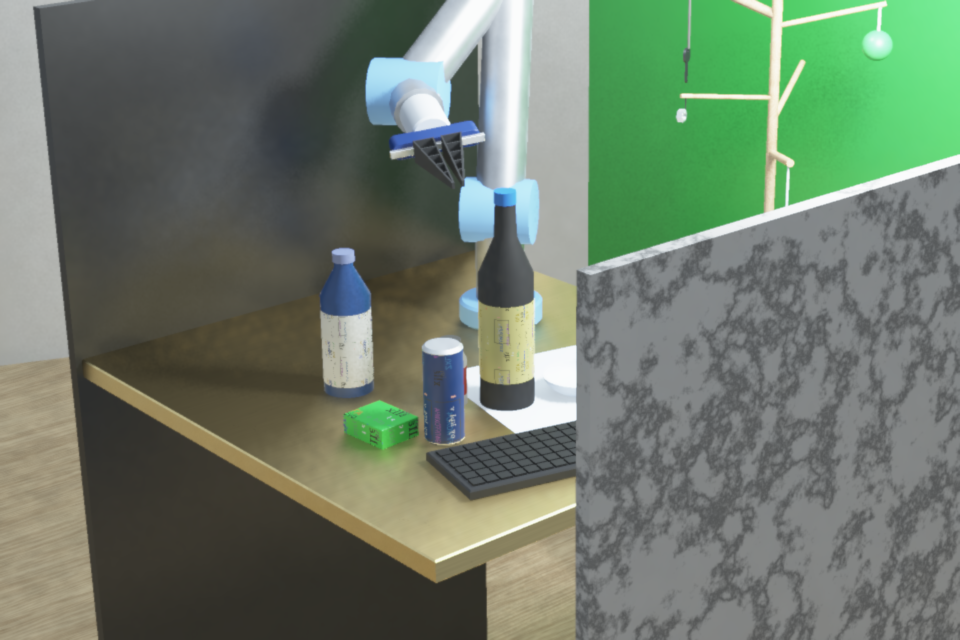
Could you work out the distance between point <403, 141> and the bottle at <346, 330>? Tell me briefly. Point <403, 141> and the bottle at <346, 330> are 0.27 m apart.
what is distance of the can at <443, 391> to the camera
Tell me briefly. The can at <443, 391> is at a depth of 2.33 m.
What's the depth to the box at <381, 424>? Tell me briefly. Looking through the camera, the box at <381, 424> is about 2.36 m away.
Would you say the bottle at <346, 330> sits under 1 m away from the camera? No.
